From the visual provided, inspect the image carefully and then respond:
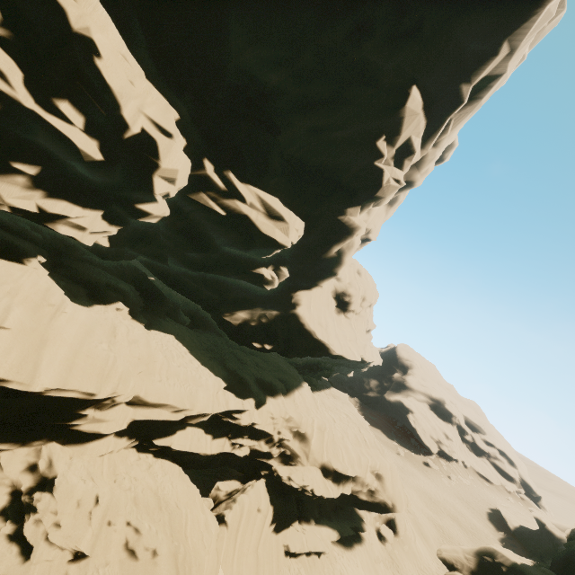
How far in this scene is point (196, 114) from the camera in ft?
47.0

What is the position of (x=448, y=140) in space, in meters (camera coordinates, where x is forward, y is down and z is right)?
(21.94, -11.21, 12.31)

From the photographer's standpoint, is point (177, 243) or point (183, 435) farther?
point (177, 243)

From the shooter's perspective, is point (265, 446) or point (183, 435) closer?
point (183, 435)

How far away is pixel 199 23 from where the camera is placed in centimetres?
1298

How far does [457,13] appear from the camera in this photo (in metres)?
14.6

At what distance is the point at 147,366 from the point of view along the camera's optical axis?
1419 cm

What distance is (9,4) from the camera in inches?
278

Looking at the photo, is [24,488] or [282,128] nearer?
[24,488]

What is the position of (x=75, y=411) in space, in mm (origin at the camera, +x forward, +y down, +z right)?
(10500, 4512, -7727)

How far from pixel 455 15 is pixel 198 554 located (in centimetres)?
2760

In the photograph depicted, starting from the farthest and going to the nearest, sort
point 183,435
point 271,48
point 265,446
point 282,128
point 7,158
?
point 265,446
point 282,128
point 183,435
point 271,48
point 7,158

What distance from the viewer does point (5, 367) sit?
26.4 feet

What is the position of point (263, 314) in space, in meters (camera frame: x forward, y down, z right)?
(21.88, 2.02, -1.81)

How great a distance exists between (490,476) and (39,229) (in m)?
80.6

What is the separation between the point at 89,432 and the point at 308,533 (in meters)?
17.9

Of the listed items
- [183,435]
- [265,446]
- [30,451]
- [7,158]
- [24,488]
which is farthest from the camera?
[265,446]

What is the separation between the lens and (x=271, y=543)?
58.5ft

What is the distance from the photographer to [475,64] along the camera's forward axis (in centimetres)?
1698

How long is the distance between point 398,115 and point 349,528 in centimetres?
3142

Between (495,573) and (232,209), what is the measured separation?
29096 millimetres

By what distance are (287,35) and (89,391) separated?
17382 mm

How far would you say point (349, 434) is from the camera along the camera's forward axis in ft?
85.1
